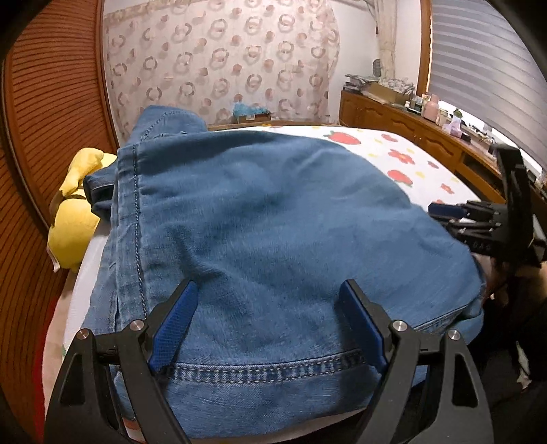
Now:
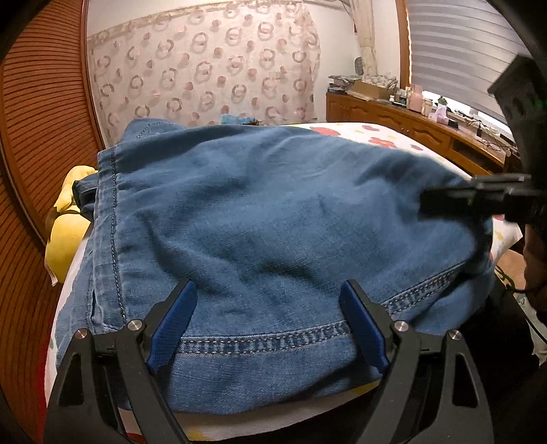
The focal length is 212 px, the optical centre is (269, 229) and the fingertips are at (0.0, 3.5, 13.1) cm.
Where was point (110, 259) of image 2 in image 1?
[136, 278]
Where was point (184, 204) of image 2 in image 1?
[220, 221]
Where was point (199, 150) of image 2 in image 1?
[229, 156]
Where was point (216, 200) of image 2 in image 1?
[251, 217]
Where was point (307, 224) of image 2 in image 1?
[334, 250]
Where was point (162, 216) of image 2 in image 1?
[196, 234]
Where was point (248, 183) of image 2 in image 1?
[282, 200]
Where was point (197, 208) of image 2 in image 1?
[233, 226]
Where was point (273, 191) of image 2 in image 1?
[305, 210]
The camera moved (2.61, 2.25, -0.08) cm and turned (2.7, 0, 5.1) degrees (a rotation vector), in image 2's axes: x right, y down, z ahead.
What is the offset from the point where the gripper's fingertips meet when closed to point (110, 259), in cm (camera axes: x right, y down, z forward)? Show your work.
In image 1: (136, 278)
Lens distortion: too large to triangulate
Depth by eye ≈ 10.9 cm
Right of the camera ≈ -10.4 cm
Down from the camera ≈ 2.0 cm
From the fingertips = (right, down, depth) - fingertips = (-10.4, 2.0, 10.9) - (0.0, 3.5, 13.1) = (-10.4, -1.5, -2.2) cm
Between the fingers? no
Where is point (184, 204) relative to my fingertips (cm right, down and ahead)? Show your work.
In image 1: (220, 221)
Lens distortion: too large to triangulate
Depth by eye ≈ 14.6 cm
Right of the camera ≈ -6.2 cm
Down from the camera ≈ -1.9 cm
From the fingertips = (right, down, depth) - fingertips = (-6.2, -1.9, 14.6) - (0.0, 3.5, 13.1) = (-6.2, -5.4, 1.5) cm
Between the fingers? no
